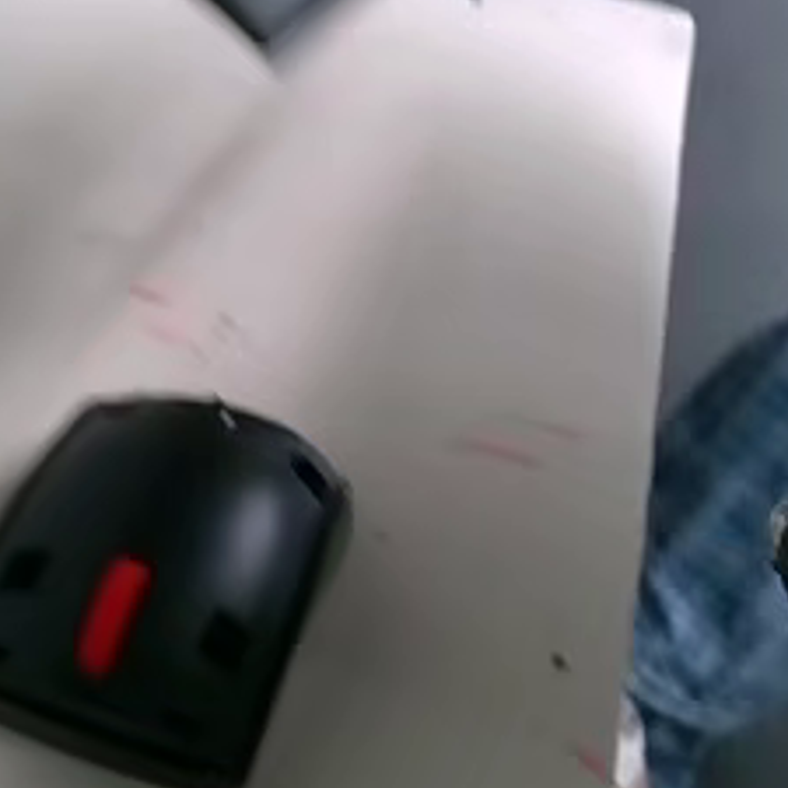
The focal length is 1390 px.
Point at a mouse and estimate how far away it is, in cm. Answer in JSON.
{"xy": [127, 614], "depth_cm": 22.2}
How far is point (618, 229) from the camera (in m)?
0.458
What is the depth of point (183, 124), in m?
0.462
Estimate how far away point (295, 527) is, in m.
0.252
